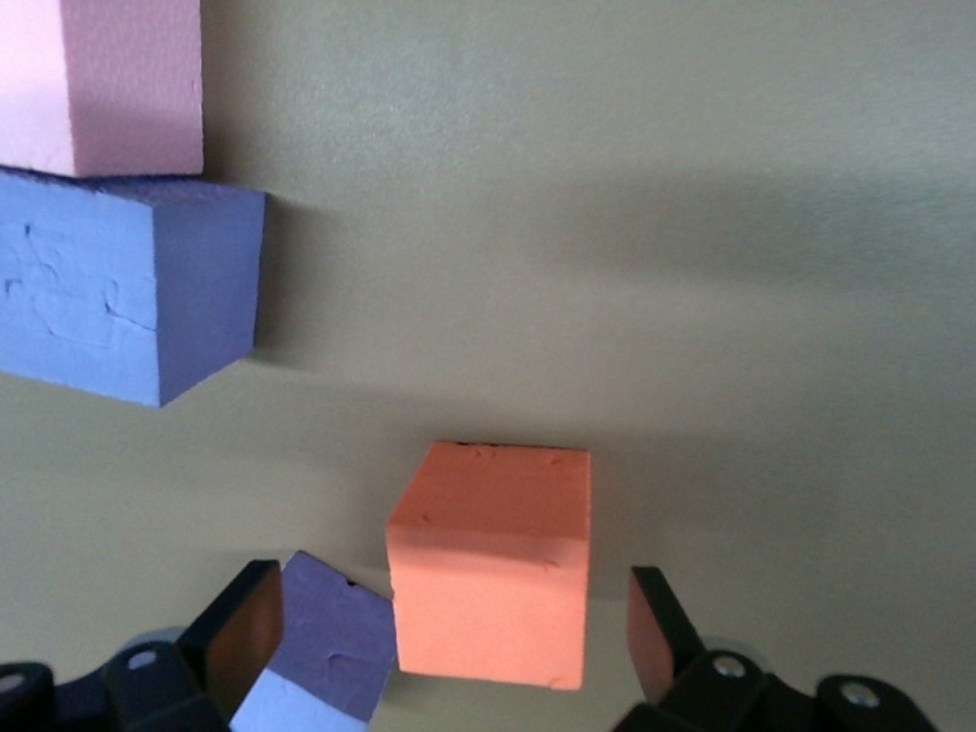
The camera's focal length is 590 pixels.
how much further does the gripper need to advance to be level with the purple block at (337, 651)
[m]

0.064

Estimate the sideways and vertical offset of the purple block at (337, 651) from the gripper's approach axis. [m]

0.051 to the left, 0.054 down

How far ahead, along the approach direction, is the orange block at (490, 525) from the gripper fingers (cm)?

1.8

